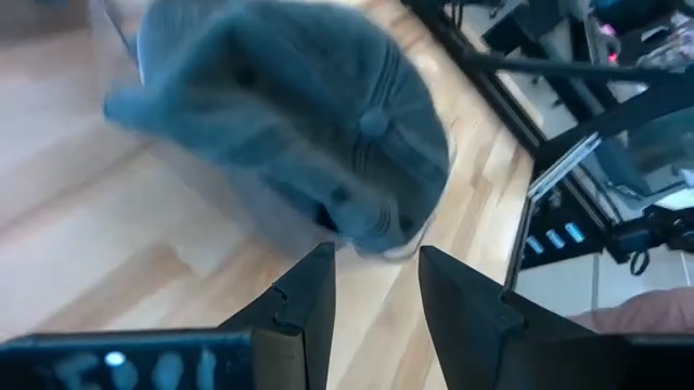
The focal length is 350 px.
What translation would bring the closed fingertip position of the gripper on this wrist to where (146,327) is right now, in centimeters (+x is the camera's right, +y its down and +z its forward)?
(-14.9, 7.0, 12.9)

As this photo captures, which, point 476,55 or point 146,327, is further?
point 476,55

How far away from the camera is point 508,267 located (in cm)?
48.9

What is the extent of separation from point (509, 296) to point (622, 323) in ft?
5.25

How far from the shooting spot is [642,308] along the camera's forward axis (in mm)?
1233

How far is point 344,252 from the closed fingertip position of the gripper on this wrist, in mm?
247

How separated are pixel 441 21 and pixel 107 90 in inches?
21.60

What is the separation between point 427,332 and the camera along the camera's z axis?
0.38 metres

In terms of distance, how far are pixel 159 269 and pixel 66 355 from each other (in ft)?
0.83

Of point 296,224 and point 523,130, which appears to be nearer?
point 296,224

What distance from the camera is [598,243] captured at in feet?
2.26

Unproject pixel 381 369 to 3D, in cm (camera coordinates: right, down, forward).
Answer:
(2.9, 16.0, 32.6)

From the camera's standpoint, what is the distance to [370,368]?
12.60 inches

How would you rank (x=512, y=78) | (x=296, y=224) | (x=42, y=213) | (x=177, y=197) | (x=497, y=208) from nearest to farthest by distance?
(x=42, y=213)
(x=177, y=197)
(x=296, y=224)
(x=497, y=208)
(x=512, y=78)

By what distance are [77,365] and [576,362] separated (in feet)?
0.19

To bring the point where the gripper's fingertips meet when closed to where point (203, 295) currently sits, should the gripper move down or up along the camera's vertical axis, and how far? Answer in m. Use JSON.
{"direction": "down", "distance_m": 0.056}

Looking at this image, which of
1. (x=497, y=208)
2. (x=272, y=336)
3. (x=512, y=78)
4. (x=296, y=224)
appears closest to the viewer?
(x=272, y=336)

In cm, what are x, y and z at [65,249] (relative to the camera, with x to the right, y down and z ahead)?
(-18.5, 3.3, 22.5)

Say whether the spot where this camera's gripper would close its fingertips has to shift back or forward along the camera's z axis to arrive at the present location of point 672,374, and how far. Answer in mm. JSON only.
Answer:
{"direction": "back", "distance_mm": 72}

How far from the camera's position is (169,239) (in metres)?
0.27

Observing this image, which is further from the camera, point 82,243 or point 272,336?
point 82,243

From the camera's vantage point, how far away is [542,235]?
0.74 meters

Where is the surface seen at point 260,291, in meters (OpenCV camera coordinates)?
(-0.077, 0.081, 0.303)

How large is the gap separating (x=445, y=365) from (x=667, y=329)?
149.4cm

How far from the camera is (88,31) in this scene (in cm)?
28.9

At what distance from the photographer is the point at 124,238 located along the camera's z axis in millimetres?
250

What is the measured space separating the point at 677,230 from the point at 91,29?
0.86 metres
